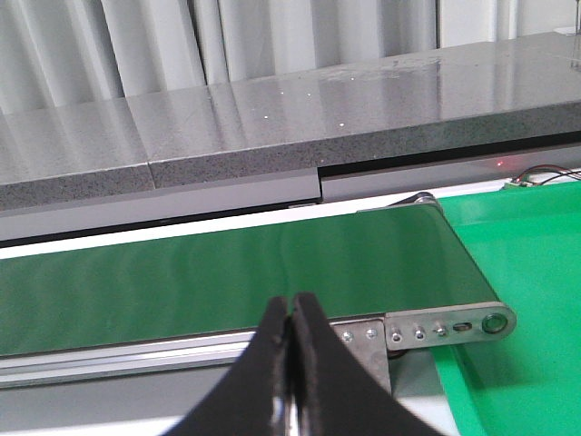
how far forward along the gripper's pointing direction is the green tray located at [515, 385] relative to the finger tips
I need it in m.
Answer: Around 0.150 meters to go.
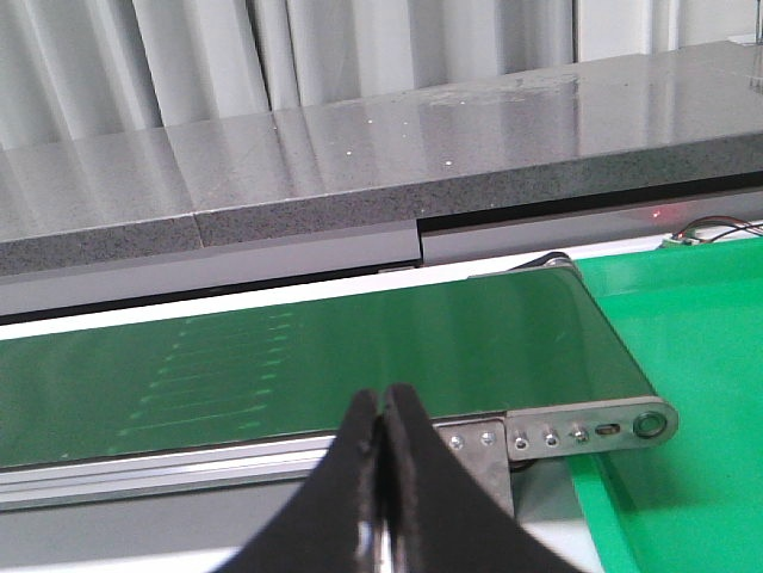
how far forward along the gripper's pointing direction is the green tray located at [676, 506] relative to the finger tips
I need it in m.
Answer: Around 0.149 meters to go.
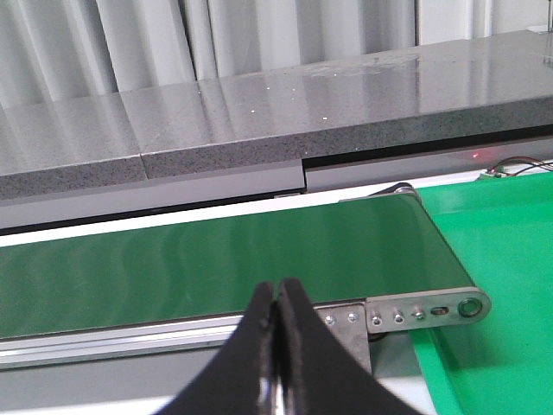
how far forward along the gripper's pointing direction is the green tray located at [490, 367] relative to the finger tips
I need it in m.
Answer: Around 0.150 meters to go.
